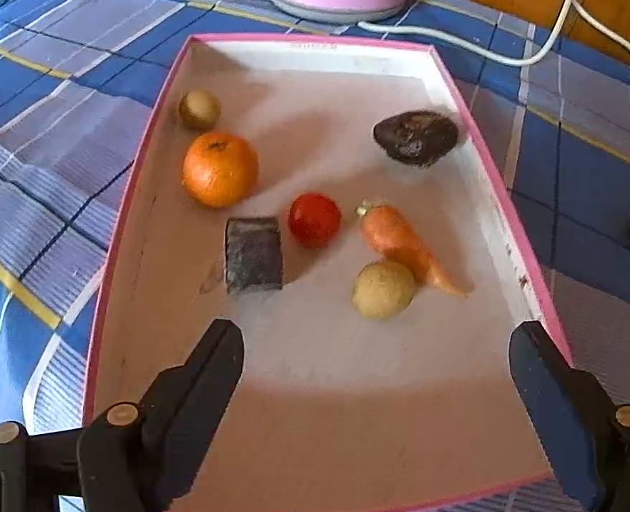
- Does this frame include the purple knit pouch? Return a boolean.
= False
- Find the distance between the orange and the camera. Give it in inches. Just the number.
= 8.1
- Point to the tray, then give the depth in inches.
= x=142, y=166, 8.4 inches
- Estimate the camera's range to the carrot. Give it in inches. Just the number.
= 8.0
